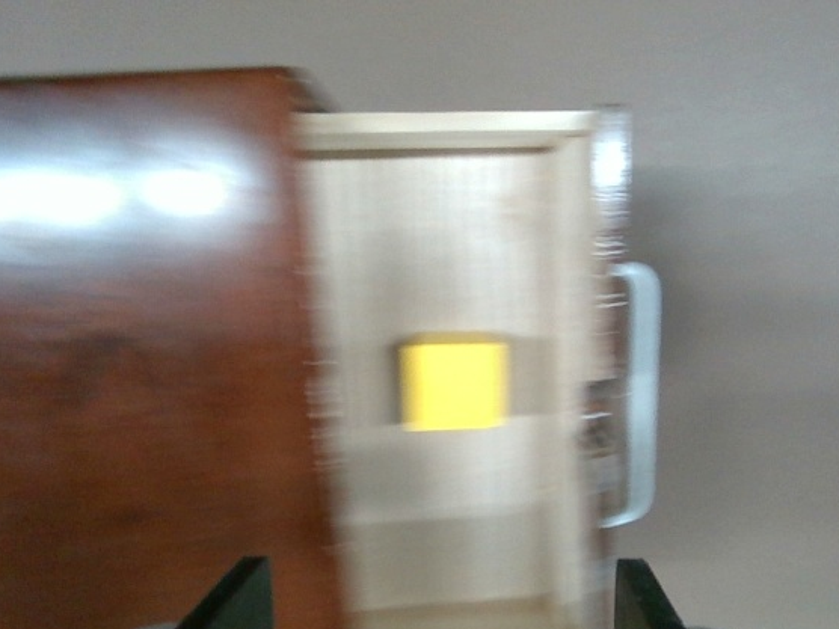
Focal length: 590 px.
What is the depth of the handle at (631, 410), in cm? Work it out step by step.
Actual size ≈ 23.1 cm
Endpoints: (627, 522), (638, 263)
Apparent size = sqrt((638 - 627)^2 + (522 - 263)^2) = 259 px
Depth = focal length * actual size / apparent size = 590 * 23.1 / 259 = 52.6 cm
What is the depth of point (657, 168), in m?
0.469
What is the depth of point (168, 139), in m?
0.253
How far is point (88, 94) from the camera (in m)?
0.249
